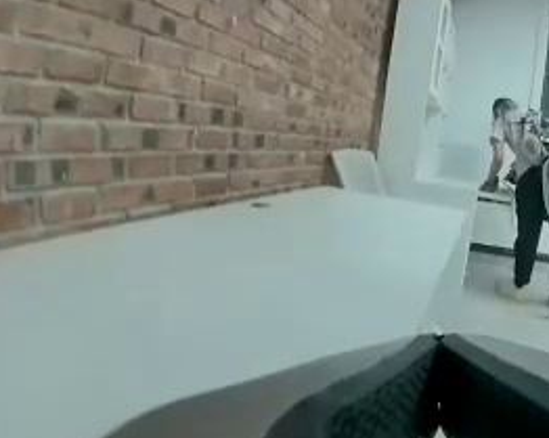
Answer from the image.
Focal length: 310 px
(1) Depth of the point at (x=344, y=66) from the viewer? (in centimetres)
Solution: 129.7
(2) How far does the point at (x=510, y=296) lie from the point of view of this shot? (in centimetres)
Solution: 168.4
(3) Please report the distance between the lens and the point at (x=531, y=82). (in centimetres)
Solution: 189.8
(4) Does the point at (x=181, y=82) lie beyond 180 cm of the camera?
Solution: no
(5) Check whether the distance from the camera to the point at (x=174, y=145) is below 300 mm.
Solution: no
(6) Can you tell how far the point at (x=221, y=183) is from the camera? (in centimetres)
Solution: 91.6
